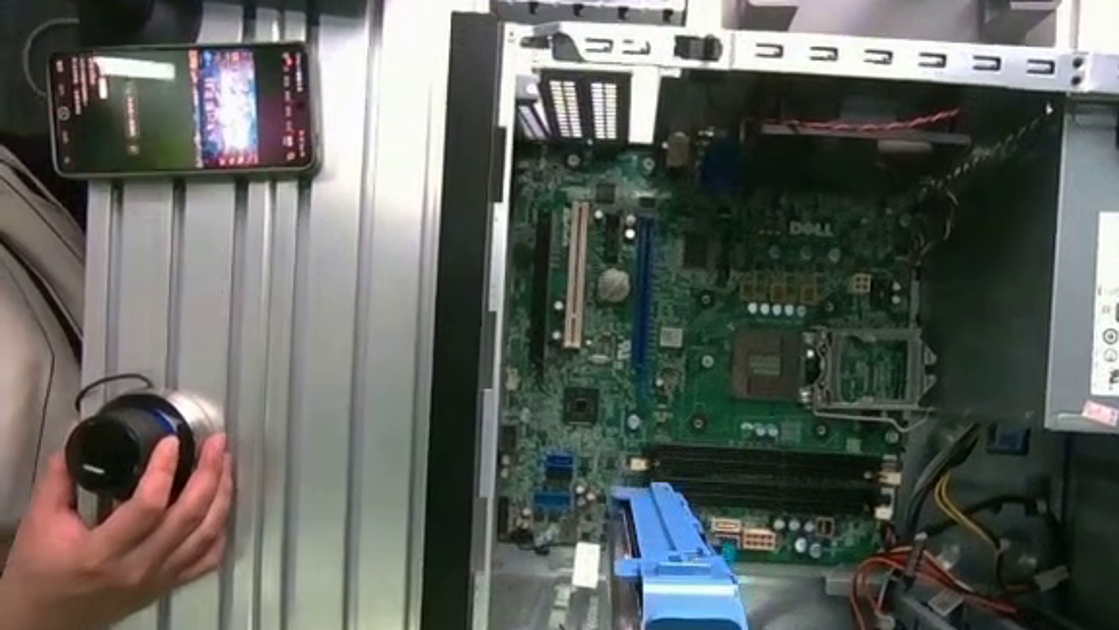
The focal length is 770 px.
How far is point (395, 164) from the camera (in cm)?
47.9
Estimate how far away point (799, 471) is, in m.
0.461
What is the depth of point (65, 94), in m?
0.466
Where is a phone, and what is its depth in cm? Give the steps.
Pixel: (185, 111)
Endpoints: (49, 114), (317, 109)
Span in the image = sqrt((317 - 49)**2 + (114 - 109)**2) = 268 px
Physical span ~ 16.6 cm
Depth = focal length * physical span / span in the image = 770 * 16.6 / 268 = 47.7 cm
